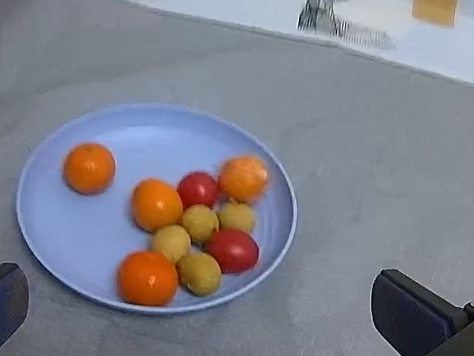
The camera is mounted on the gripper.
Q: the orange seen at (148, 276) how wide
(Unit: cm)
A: 3.7 cm
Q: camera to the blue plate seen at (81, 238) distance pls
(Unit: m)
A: 0.354 m
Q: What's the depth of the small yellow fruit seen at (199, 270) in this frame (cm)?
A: 32.4 cm
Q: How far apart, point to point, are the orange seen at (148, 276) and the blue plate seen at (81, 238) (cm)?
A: 7.0 cm
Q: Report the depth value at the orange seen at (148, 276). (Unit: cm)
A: 30.8 cm
